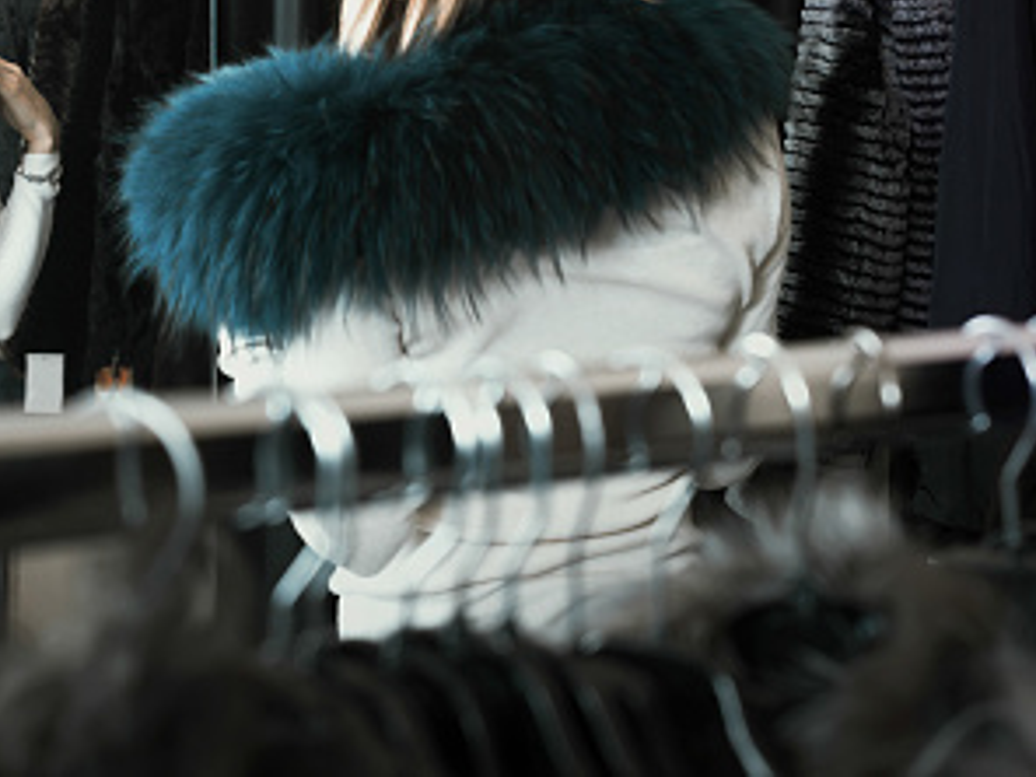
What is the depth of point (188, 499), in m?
0.89
